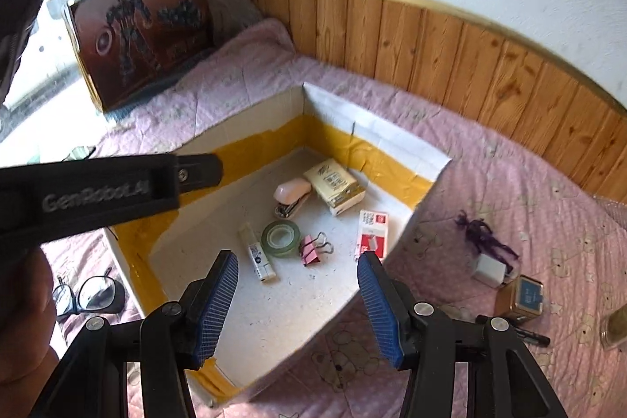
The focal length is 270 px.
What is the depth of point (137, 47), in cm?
59.0
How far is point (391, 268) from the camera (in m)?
0.305
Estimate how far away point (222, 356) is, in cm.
23.8
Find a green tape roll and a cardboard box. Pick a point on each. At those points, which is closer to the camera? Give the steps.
Green tape roll: at (280, 236), depth: about 33.0 cm
Cardboard box: at (148, 24), depth: about 57.7 cm
Depths: 33.0 < 57.7
Answer: green tape roll
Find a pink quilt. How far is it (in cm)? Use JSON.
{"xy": [335, 405], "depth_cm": 20.2}
